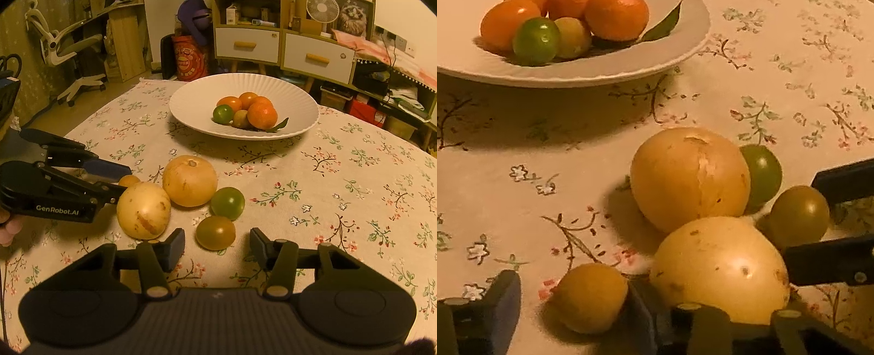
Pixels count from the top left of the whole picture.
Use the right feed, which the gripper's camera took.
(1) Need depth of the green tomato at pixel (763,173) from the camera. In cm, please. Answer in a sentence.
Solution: I'd say 21.2 cm.
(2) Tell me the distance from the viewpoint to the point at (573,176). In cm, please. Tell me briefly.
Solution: 20.8 cm or so.
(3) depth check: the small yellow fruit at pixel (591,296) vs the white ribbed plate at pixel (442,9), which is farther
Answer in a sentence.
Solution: It would be the white ribbed plate.
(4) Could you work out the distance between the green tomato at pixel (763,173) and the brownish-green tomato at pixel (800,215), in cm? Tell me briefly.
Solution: 2.8 cm or so.
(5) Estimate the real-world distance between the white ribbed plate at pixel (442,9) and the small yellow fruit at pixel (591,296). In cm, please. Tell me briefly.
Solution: Best guess: 22.2 cm.
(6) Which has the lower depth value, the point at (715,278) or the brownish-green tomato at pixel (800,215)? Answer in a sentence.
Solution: The point at (715,278) is closest.
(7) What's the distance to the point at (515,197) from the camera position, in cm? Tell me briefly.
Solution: 19.1 cm from the camera.
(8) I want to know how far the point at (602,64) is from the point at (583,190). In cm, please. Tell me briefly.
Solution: Around 7.6 cm.
